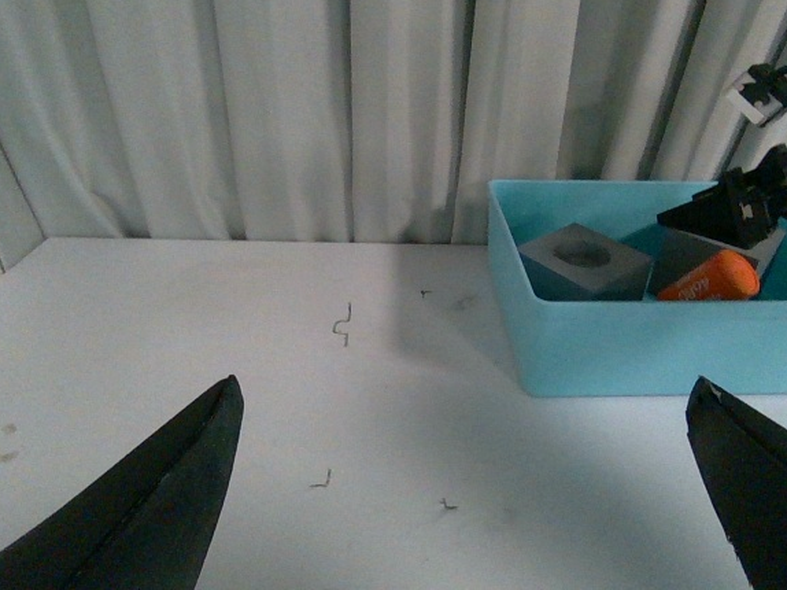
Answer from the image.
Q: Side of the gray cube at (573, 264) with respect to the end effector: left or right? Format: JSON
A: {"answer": "right"}
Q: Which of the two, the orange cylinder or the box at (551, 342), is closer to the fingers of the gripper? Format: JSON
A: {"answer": "box"}
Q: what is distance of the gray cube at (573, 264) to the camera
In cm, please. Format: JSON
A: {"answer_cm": 49.7}
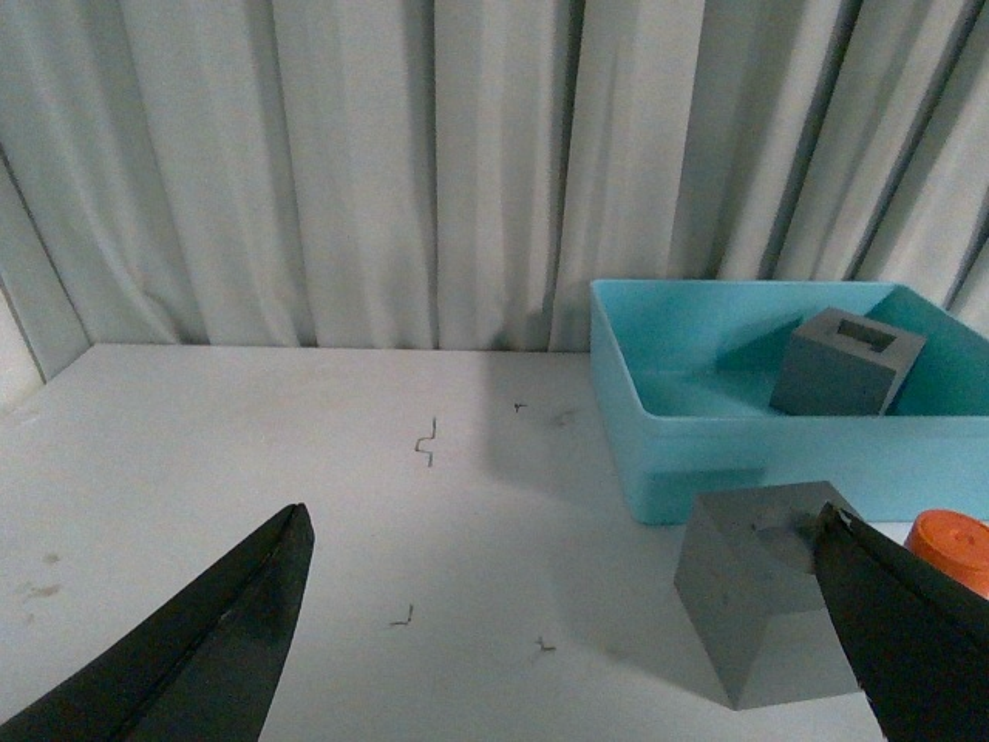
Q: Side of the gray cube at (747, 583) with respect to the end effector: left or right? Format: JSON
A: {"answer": "right"}
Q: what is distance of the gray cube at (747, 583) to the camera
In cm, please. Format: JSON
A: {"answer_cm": 31.2}
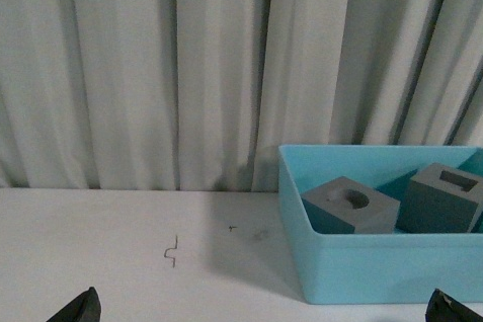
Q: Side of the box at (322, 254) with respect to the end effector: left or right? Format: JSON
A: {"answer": "right"}
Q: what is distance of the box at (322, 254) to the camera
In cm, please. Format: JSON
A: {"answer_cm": 41.7}
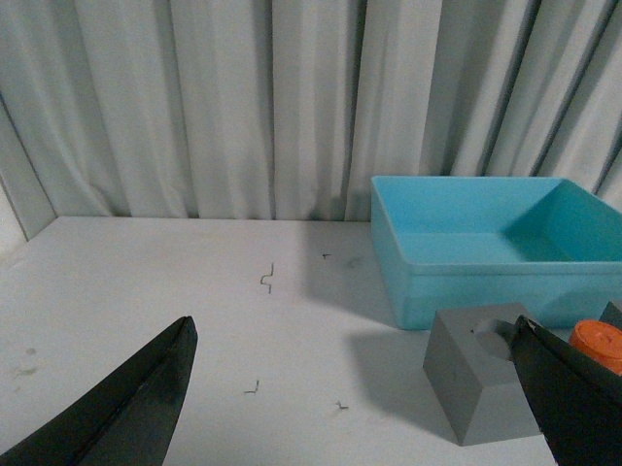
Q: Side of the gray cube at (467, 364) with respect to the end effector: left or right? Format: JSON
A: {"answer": "right"}
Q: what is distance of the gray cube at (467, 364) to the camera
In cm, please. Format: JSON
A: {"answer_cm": 31.4}
